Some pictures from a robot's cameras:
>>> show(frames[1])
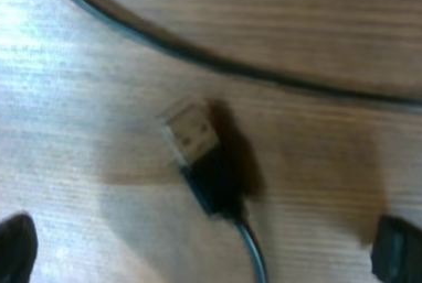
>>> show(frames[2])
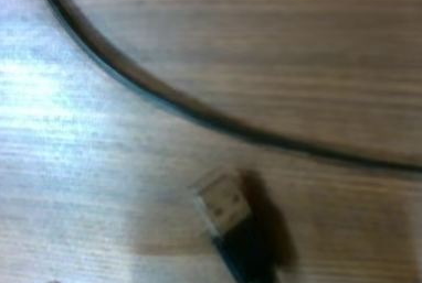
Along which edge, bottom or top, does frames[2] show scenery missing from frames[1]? top
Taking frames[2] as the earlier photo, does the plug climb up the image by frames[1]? yes
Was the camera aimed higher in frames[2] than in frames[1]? yes
